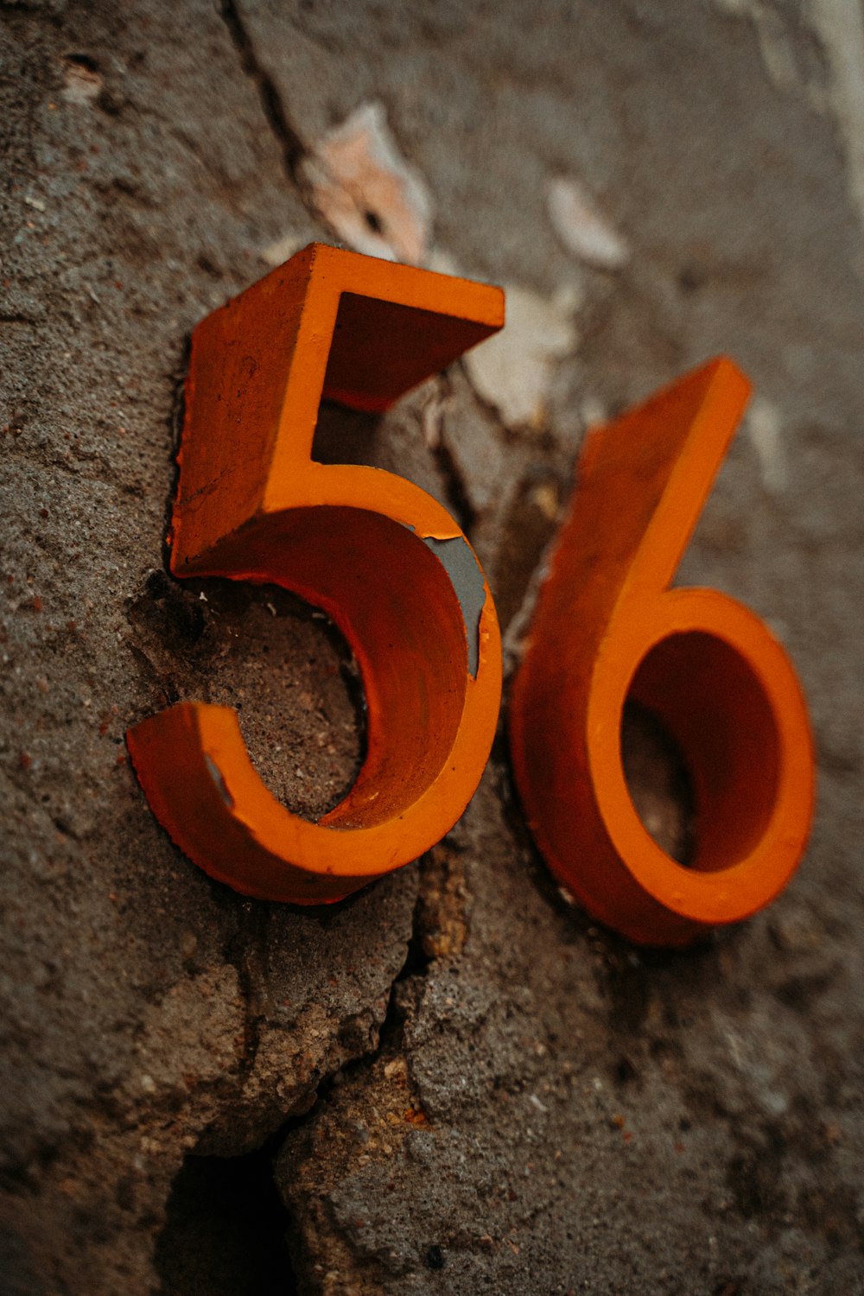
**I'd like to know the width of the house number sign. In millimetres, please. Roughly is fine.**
It's about 155 mm across.

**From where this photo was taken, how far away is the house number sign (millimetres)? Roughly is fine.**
203 mm.

